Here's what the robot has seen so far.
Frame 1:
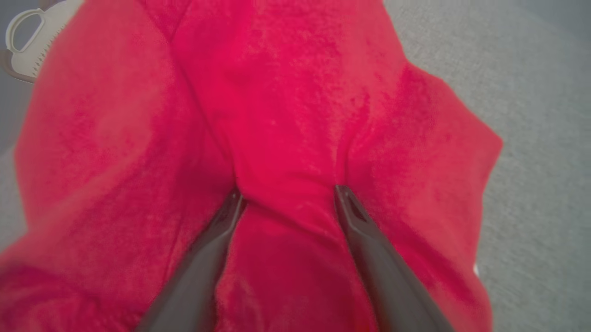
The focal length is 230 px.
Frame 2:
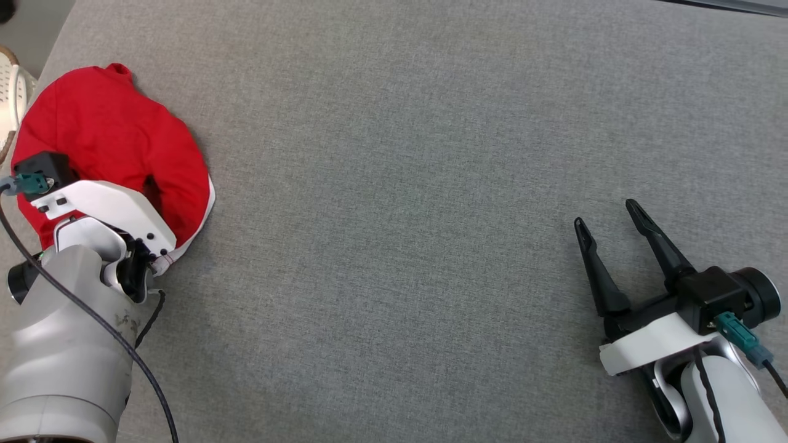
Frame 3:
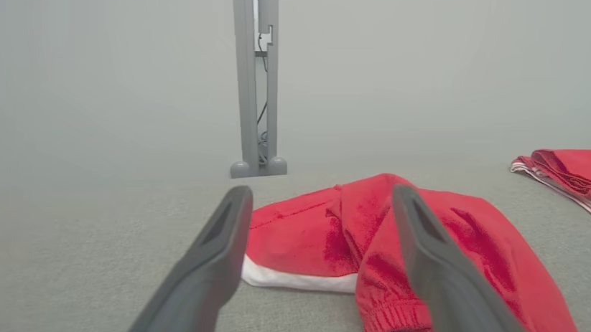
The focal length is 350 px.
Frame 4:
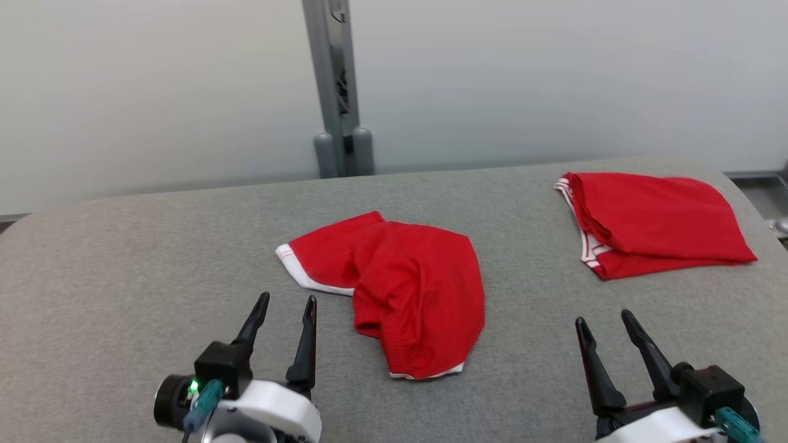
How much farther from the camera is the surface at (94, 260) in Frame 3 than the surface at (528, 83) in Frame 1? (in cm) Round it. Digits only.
17
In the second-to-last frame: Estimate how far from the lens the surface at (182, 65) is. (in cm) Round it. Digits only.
62
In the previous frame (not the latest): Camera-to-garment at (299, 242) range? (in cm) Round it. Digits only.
26
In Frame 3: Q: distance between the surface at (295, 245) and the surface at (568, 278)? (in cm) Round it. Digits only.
22
